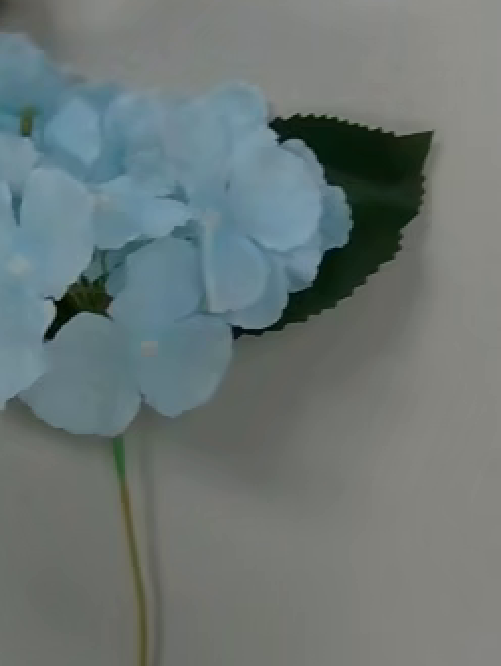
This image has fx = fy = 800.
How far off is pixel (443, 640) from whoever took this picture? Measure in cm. Around 27.4 cm.
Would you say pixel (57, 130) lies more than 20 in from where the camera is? No.
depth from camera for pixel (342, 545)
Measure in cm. Somewhere near 28.6 cm.
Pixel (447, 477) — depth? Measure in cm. 26.9 cm, roughly.
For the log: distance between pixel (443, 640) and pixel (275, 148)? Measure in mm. Around 180 mm.
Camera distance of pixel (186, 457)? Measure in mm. 308 mm.
